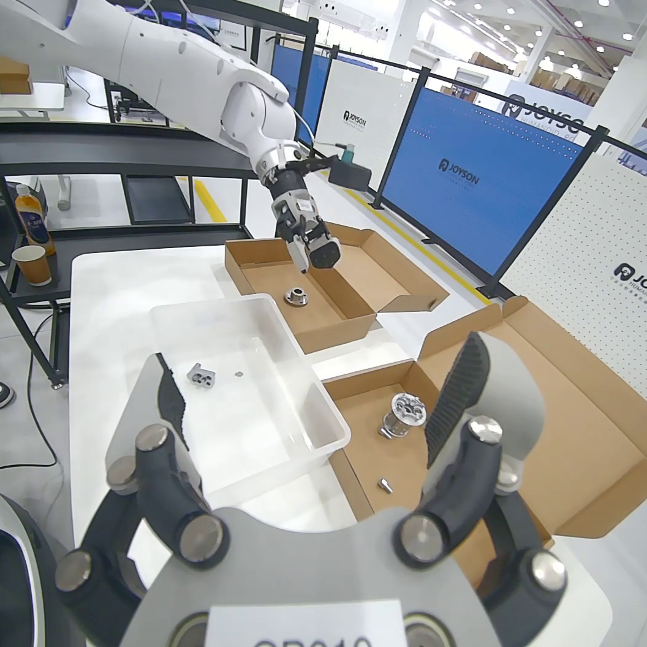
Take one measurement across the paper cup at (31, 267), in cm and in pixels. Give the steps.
Actual size ≈ 11.2 cm
Opposite edges: (26, 246), (36, 286)
Size in pixels = √((36 − 26)² + (286 − 246)²) = 41 px
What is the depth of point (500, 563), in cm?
6.7
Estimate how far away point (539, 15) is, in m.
3.485
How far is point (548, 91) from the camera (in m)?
3.661
